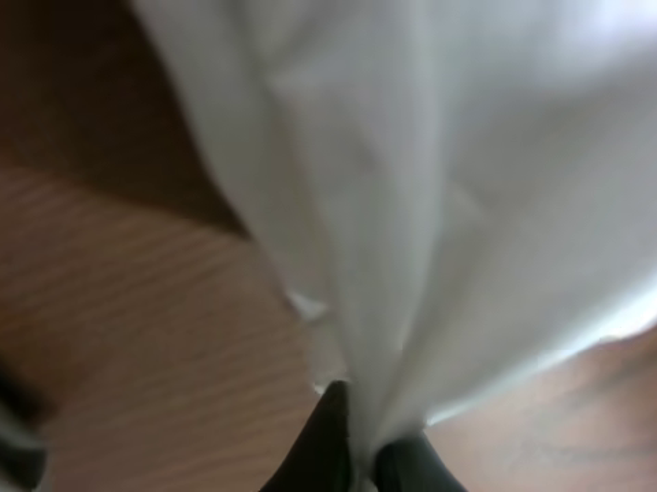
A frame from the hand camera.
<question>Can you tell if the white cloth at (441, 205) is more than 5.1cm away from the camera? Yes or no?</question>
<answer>Yes</answer>
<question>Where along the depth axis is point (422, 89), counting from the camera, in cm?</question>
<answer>About 10.3cm</answer>
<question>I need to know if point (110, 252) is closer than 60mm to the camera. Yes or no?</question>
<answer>No</answer>
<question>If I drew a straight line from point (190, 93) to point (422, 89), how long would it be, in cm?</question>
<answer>About 5.2cm</answer>
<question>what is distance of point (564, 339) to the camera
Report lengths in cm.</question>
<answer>About 13.8cm</answer>
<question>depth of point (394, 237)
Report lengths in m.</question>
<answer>About 0.120m</answer>
